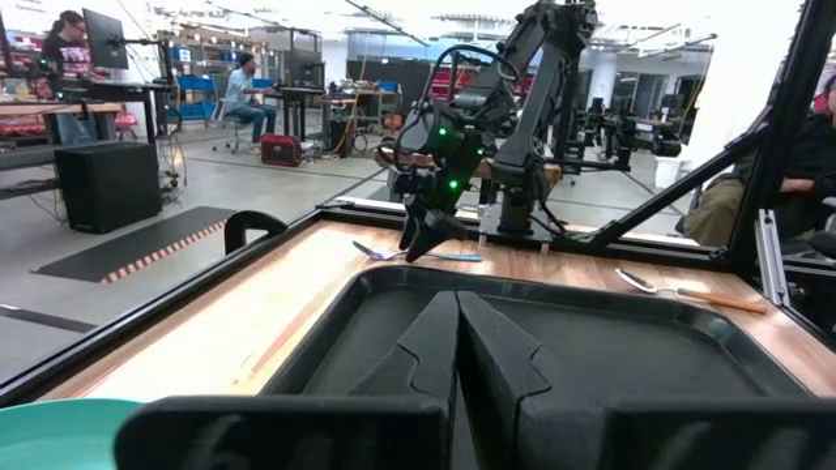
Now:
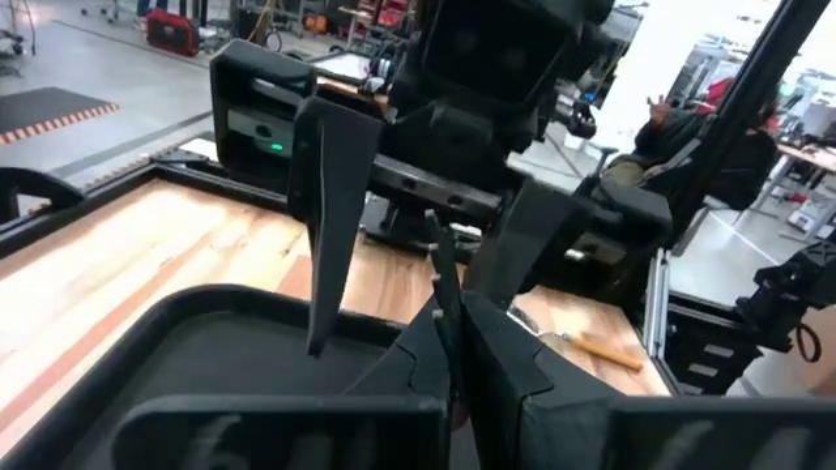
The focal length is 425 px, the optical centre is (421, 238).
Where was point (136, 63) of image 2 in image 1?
[256, 178]
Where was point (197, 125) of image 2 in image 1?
hidden
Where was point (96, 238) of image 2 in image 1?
[297, 252]
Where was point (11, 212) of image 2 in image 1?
[242, 241]
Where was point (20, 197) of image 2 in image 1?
[247, 232]
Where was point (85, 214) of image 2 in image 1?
[286, 241]
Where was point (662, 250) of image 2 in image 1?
[764, 210]
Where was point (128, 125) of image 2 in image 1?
hidden
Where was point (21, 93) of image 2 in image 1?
[180, 213]
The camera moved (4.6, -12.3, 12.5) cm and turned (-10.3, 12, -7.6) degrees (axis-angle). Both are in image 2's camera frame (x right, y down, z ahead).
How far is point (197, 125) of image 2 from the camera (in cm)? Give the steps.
In image 1: hidden, so can't triangulate
Depth by eye ~ 297.8 cm
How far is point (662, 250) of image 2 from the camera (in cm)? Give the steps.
In image 1: (764, 210)
Lens distortion: small
Corrected for the turn = (764, 210) rotated by (10.3, -12, 7.6) degrees = (646, 176)
Parallax in y = 176 - 250 = -74 px
Pixels from centre = 176 - 238 = -62 px
Depth = (focal length * move down - pixels from centre * move ahead) / parallax = (425 * (-12.3) - (-62) * 12.5) / (-74) = (-5227.5 - (-775)) / (-74) = -4452.5 / (-74) = 60.2 cm
